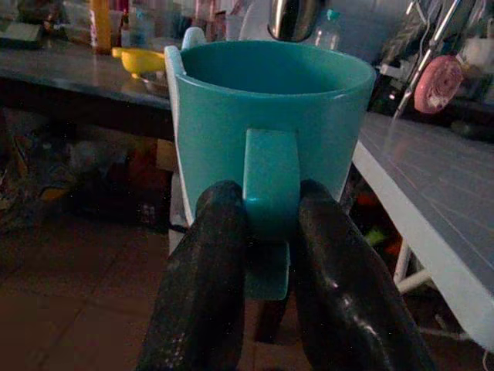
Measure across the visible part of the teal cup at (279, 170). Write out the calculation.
True size ≈ 7.1 cm
Opposite edges: (177, 146), (343, 186)
Size in the image = sqrt((343 - 177)^2 + (186 - 146)^2) = 171 px
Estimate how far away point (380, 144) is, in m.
0.609
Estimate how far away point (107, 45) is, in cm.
90.9
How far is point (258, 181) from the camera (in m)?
0.080
